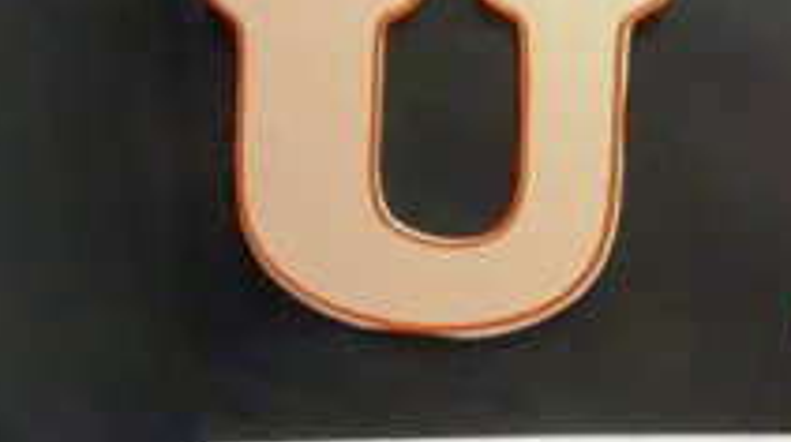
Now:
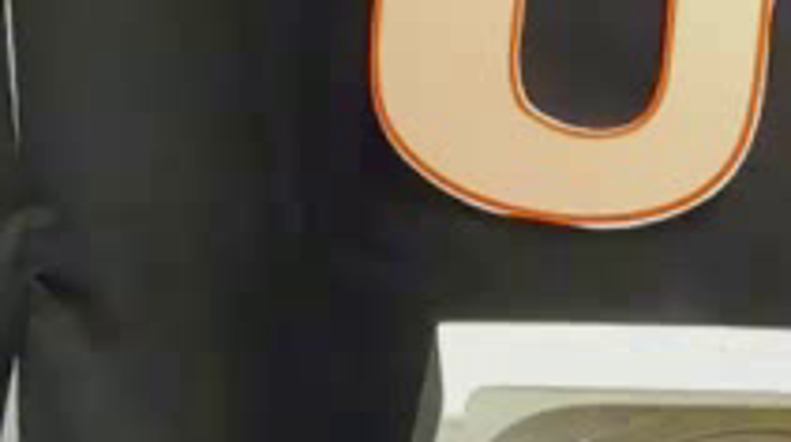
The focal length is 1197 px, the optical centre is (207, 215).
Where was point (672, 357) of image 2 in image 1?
out of view
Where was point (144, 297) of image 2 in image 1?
[34, 417]
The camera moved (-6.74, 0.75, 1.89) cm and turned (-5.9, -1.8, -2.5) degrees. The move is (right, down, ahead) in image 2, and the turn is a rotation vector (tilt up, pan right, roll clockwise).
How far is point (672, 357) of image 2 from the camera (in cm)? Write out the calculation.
Same point in image 1: out of view, so can't triangulate
Depth by eye ≈ 37.2 cm
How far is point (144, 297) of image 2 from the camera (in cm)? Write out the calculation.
Same point in image 1: (34, 417)
Lens distortion: too large to triangulate
Depth by eye ≈ 98.7 cm
